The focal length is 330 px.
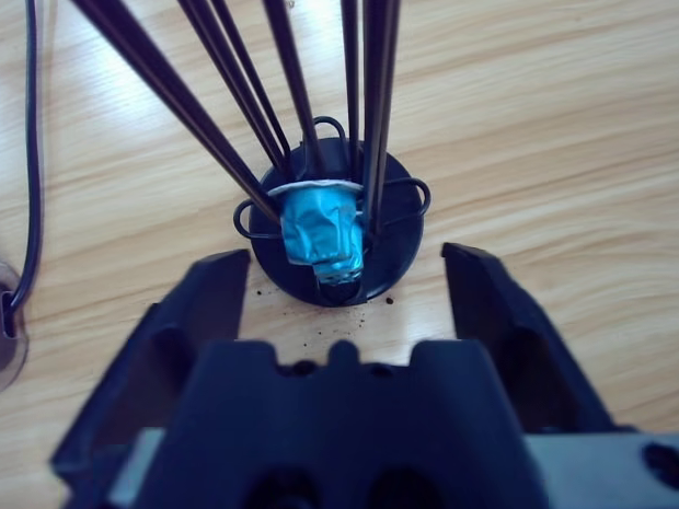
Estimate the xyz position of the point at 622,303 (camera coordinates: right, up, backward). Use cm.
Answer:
(17.2, -3.0, -19.1)

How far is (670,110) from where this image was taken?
213 millimetres

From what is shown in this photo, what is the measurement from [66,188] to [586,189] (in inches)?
13.87

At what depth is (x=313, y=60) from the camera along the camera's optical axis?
0.783 ft

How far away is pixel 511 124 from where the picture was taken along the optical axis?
8.61 inches

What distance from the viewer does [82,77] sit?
249mm

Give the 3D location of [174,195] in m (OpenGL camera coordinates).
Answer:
(-0.112, 0.040, -0.225)

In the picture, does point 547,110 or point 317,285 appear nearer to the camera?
point 317,285

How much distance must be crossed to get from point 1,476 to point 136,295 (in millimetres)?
148

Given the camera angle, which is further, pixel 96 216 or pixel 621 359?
pixel 96 216

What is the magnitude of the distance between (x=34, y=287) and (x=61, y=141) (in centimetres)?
10.6

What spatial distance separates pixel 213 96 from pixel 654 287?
31.7cm

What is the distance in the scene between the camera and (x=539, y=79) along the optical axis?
0.735 ft

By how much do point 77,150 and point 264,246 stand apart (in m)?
0.160

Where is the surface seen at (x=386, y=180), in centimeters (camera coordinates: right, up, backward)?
(3.0, 4.7, -20.8)

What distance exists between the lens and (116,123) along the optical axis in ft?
0.785

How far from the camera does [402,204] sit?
204mm

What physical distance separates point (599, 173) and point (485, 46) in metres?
0.117

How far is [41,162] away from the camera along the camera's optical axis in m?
0.238

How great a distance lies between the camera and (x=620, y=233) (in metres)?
0.199

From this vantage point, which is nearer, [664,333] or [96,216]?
[664,333]
